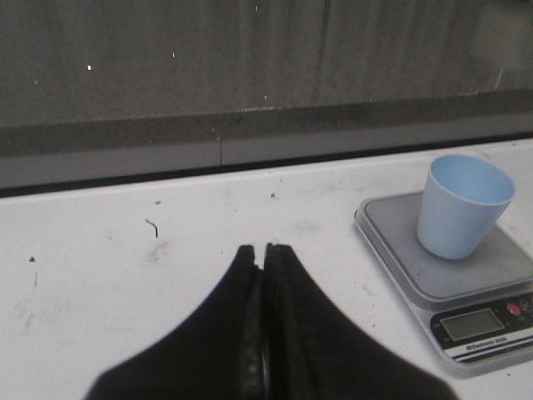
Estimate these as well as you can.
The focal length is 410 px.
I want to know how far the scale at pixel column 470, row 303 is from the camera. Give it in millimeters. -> The scale at pixel column 470, row 303 sits about 389 mm away.
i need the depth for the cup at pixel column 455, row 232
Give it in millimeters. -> 380 mm, roughly.
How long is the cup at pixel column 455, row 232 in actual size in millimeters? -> I'd guess 103 mm.
